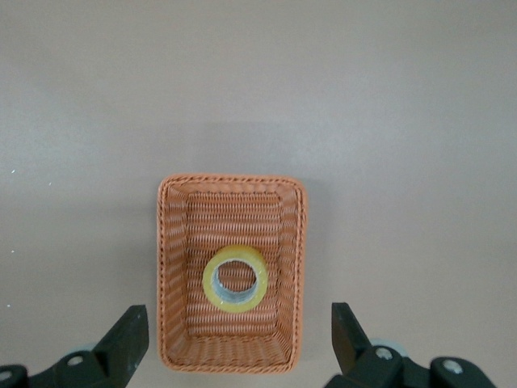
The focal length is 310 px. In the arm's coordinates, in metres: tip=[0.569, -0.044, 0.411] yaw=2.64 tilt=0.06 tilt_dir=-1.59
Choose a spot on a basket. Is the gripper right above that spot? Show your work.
Basket: pixel (174, 274)
Where the gripper would land: (258, 213)
Gap right in the picture ≈ -0.150 m
Gap up in the picture ≈ -0.103 m
Picture right, in the arm's axes = (cos(yaw), sin(yaw)) = (cos(2.64), sin(2.64)) = (-0.877, 0.481)
Picture up, in the arm's axes = (-sin(yaw), cos(yaw)) = (-0.481, -0.877)
Move = gap right × picture right + gap up × picture up = -0.150 × (-0.877, 0.481) + (-0.103) × (-0.481, -0.877) = (0.181, 0.018) m
Target = tip + move = (0.569, -0.044) + (0.181, 0.018) = (0.750, -0.026) m
Length of the move = √(0.181² + 0.018²) = 0.182 m
Lined up (within 0.02 m)? 0.182 ≥ 0.02, so no
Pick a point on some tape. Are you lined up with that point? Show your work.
Tape: pixel (236, 277)
Where the gripper would land: (258, 213)
Gap right in the picture ≈ -0.043 m
Gap up in the picture ≈ -0.121 m
Picture right, in the arm's axes = (cos(yaw), sin(yaw)) = (cos(2.64), sin(2.64)) = (-0.877, 0.481)
Picture up, in the arm's axes = (-sin(yaw), cos(yaw)) = (-0.481, -0.877)
Move = gap right × picture right + gap up × picture up = -0.043 × (-0.877, 0.481) + (-0.121) × (-0.481, -0.877) = (0.096, 0.085) m
Target = tip + move = (0.569, -0.044) + (0.096, 0.085) = (0.665, 0.041) m
Length of the move = √(0.096² + 0.085²) = 0.128 m
Lined up (within 0.02 m)? 0.128 ≥ 0.02, so no
